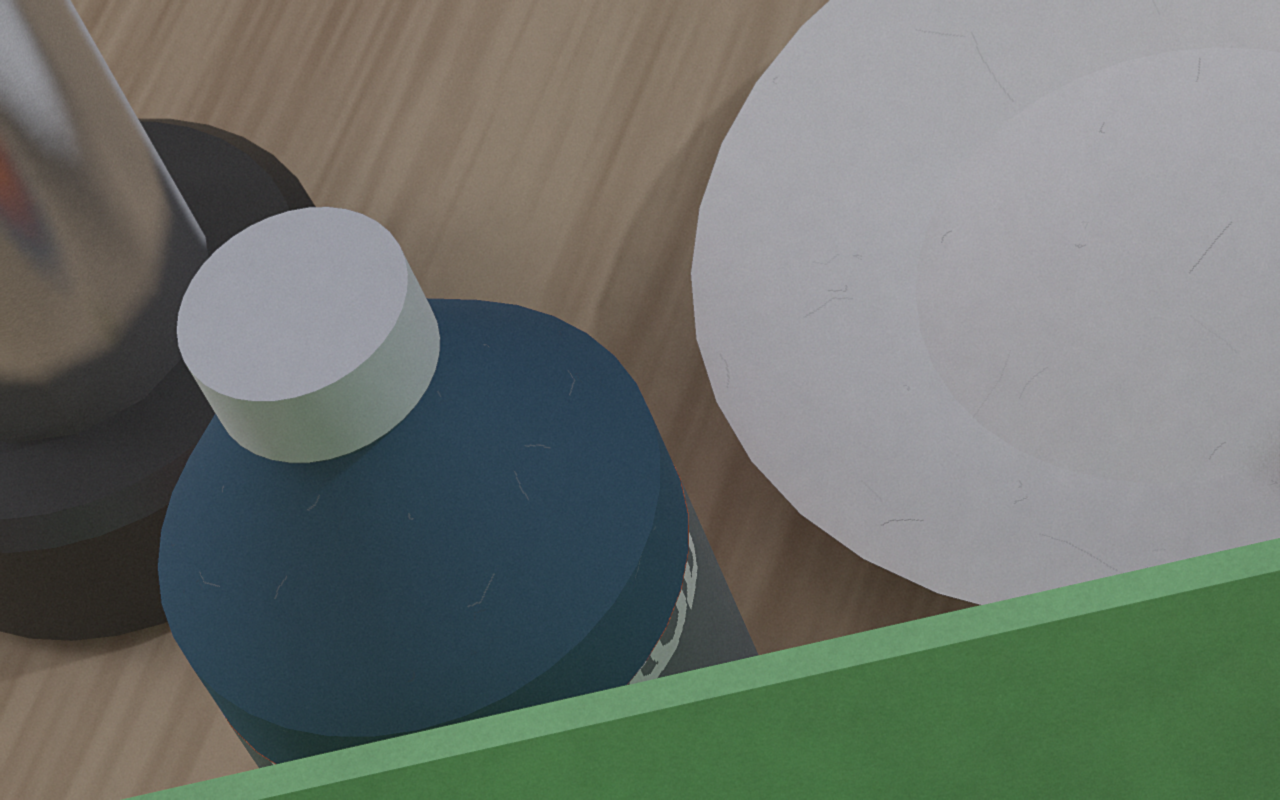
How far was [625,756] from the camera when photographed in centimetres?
43.7

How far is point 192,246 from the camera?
601 millimetres

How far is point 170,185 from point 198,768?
97 mm

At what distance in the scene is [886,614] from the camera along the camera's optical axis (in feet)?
1.887

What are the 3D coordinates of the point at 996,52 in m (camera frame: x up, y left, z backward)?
(0.060, -0.062, -0.627)

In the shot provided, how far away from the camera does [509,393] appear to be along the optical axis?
0.460 metres

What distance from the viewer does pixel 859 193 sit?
2.020ft

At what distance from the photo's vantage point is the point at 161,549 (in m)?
0.484

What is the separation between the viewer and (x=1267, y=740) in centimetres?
44.7

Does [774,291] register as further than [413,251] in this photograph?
No

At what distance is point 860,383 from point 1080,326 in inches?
1.49

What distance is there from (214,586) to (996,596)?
0.138 m

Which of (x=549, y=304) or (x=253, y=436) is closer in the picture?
(x=253, y=436)

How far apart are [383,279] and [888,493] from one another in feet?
0.494

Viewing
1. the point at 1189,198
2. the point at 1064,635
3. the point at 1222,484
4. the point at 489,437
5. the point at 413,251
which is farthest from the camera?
the point at 413,251

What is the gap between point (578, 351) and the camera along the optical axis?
0.479 m

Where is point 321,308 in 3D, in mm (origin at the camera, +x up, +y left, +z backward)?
(11, 39, -442)
